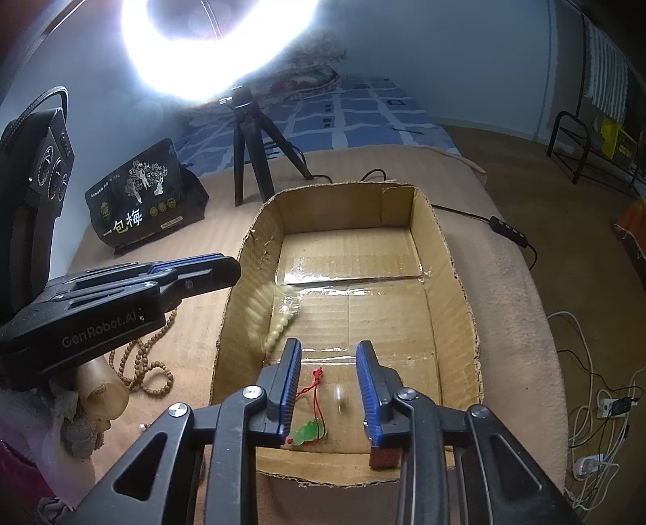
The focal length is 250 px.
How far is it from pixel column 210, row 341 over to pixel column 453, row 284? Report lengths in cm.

24.1 cm.

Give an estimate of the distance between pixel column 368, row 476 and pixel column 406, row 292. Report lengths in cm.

17.2 cm.

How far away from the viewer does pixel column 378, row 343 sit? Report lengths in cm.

21.2 cm.

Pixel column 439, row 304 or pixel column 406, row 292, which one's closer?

Pixel column 439, row 304.

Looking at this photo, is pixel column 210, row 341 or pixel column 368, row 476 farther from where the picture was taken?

Pixel column 210, row 341.

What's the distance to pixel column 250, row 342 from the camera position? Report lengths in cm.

20.3 cm.

